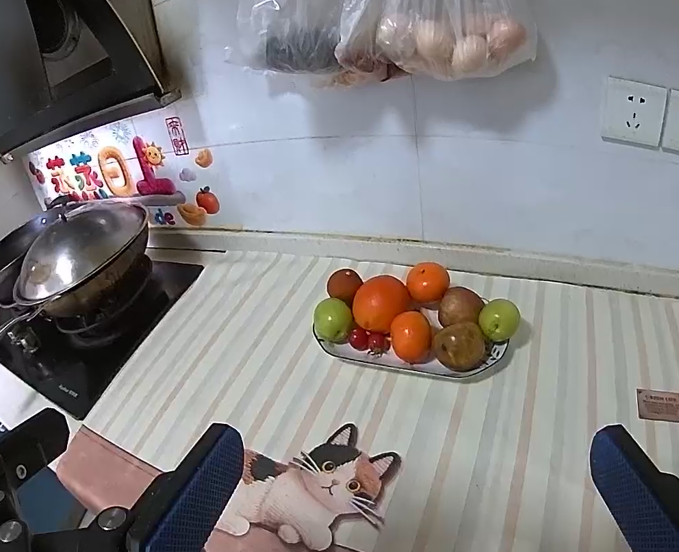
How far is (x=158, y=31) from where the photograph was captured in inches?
25.07

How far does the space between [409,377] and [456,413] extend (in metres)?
0.084

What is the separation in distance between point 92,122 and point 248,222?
15.84 inches

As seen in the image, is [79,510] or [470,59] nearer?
[470,59]

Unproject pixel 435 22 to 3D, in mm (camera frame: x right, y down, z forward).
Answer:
(96, -291, 413)

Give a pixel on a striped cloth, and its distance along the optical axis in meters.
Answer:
(506, 458), 0.419 meters

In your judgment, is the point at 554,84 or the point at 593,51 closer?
the point at 593,51

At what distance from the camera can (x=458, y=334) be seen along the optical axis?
49.5 cm

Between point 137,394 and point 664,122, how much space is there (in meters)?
0.876

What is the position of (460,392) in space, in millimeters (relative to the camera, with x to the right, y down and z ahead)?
(151, 148, 506)

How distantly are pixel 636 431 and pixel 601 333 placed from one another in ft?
0.568

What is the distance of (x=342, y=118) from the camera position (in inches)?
24.84

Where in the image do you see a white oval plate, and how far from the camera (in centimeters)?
[473, 371], 50.1 centimeters

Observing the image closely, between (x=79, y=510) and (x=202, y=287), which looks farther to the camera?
(x=79, y=510)

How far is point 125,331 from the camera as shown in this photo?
73.9 centimetres

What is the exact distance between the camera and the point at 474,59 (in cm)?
42.1

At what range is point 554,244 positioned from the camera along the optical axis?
61.6 cm

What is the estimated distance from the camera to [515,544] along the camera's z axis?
1.101 ft

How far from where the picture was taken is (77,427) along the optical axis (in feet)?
1.879
